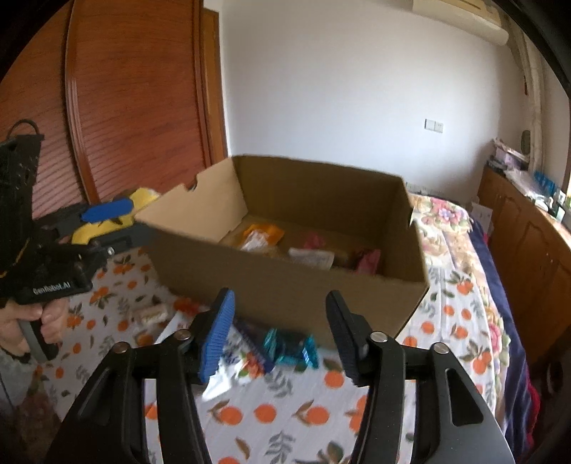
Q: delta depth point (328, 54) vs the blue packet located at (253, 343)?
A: It's 111.1 centimeters deeper.
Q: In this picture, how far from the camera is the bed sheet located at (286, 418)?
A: Roughly 15.3 centimeters.
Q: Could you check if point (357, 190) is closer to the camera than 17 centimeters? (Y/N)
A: N.
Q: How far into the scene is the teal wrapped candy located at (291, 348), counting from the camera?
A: The teal wrapped candy located at (291, 348) sits about 20.3 centimeters away.
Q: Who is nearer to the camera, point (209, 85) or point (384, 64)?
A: Should be point (384, 64).
